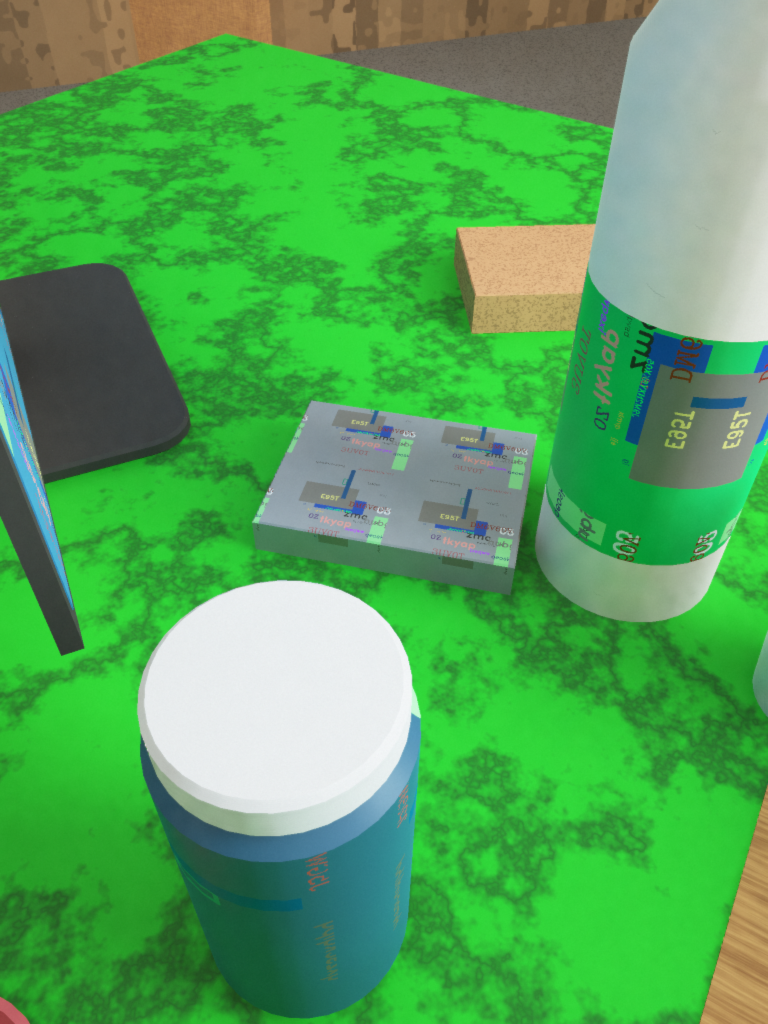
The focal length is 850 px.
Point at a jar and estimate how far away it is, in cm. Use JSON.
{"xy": [287, 787], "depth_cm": 18.5}
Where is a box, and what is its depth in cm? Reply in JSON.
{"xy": [400, 496], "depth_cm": 43.1}
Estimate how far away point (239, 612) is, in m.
0.219
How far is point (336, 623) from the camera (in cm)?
21.6
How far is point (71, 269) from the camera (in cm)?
61.2
